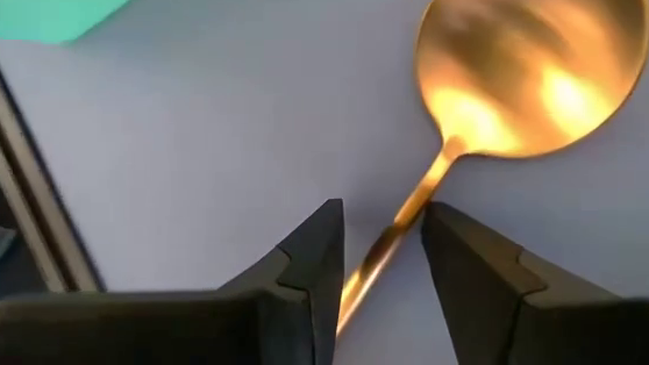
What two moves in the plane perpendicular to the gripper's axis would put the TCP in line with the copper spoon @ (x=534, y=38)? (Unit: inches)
right: 1.4 inches, then up: 2.0 inches
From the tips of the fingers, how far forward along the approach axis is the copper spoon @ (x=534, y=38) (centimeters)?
0.6 centimeters
